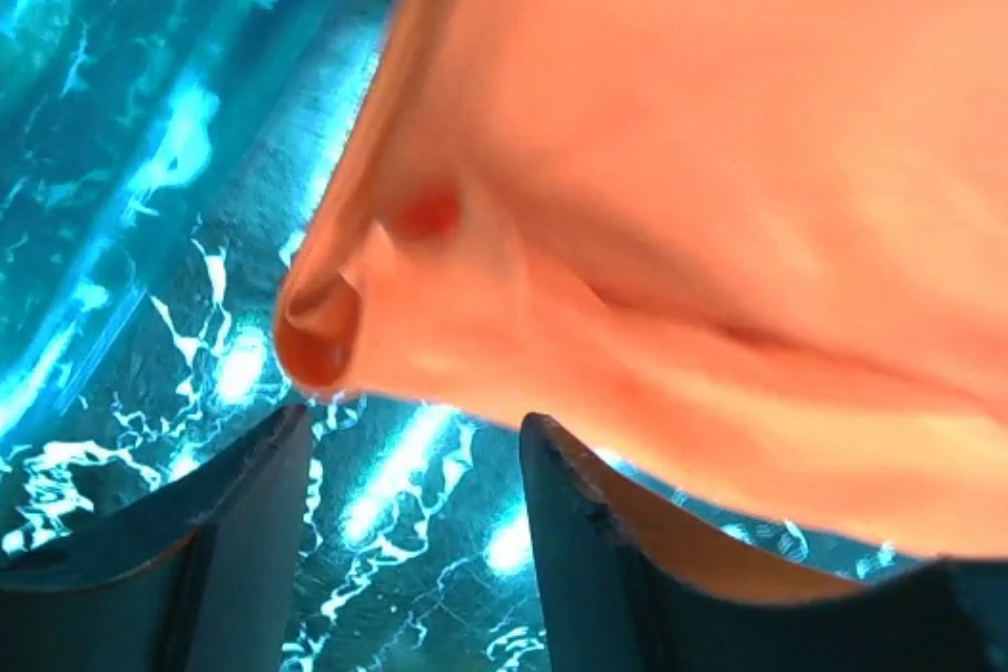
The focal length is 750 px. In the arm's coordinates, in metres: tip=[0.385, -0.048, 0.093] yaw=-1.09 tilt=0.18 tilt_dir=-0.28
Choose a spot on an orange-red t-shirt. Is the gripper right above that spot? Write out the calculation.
Orange-red t-shirt: pixel (682, 188)
Spot straight below the gripper: (384, 205)
Offset right in the image ≈ 0.085 m
Offset up in the image ≈ 0.003 m
Image right, in the arm's axes = (cos(yaw), sin(yaw)) = (cos(-1.09), sin(-1.09)) = (0.462, -0.887)
Image up, in the arm's axes = (-sin(yaw), cos(yaw)) = (0.887, 0.462)
Move = offset right × image right + offset up × image up = 0.085 × (0.462, -0.887) + 0.003 × (0.887, 0.462) = (0.042, -0.074) m
New position = tip + move = (0.385, -0.048) + (0.042, -0.074) = (0.427, -0.122) m
Distance to move = √(0.042² + (-0.074)²) = 0.085 m
Lined up (within 0.02 m)? 0.085 ≥ 0.02, so no
